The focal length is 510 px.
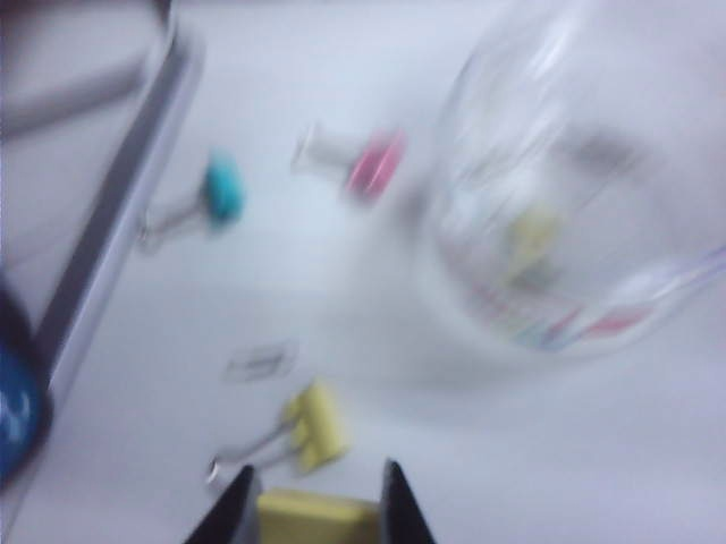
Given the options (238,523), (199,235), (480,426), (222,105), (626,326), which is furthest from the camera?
(222,105)

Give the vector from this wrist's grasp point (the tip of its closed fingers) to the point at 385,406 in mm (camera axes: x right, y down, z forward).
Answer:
(14, 11, 95)

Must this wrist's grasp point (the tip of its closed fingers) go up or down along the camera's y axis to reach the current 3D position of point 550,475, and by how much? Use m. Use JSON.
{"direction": "down", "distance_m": 0.030}

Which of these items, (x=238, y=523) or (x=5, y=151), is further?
(x=5, y=151)

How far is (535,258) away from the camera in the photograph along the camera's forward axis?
0.204 metres

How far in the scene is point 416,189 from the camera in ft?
0.740

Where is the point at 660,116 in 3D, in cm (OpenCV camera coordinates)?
(12.6, -6.9, 22.6)

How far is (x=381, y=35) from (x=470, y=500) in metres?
0.222

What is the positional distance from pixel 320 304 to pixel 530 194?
0.099 metres

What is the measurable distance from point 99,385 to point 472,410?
0.146m

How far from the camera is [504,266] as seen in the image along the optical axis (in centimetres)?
14.8

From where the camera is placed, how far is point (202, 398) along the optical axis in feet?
0.653

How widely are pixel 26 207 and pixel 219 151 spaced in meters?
0.097

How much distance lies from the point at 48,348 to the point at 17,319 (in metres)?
0.023

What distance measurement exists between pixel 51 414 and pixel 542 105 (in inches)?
9.57

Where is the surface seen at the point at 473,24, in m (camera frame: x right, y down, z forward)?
(0.051, -0.127, 0.263)

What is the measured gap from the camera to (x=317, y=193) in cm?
23.1

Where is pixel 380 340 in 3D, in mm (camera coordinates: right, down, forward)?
(3, 26, 200)

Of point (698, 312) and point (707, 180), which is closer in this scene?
point (698, 312)

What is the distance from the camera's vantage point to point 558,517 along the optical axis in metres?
0.169

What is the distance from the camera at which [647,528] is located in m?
0.165

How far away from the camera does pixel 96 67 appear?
28.5 centimetres

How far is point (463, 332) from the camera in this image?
19.7 centimetres

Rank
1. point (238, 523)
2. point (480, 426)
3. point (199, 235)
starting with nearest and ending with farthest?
point (238, 523) → point (480, 426) → point (199, 235)

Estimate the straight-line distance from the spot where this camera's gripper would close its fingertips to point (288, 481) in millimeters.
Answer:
97

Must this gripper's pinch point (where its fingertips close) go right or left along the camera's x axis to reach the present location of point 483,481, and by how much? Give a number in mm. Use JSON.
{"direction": "right", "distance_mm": 47}
